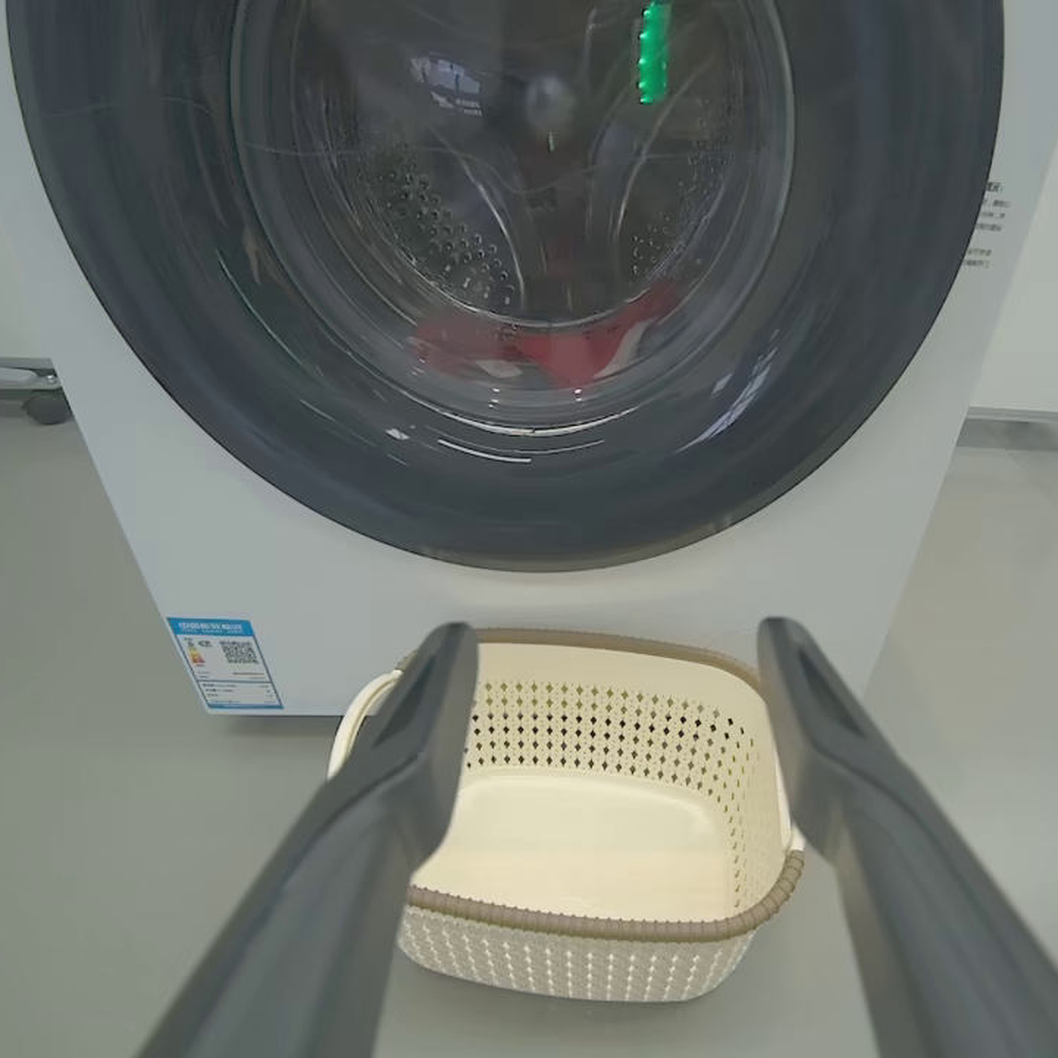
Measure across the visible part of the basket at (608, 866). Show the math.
True span ≈ 23.8 cm
Edge pixels: (578, 996), (660, 644)
Apparent span = √((660 - 578)² + (996 - 644)²) = 361 px
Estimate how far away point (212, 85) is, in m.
0.35
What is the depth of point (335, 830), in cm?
7.6
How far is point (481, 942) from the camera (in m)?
0.40
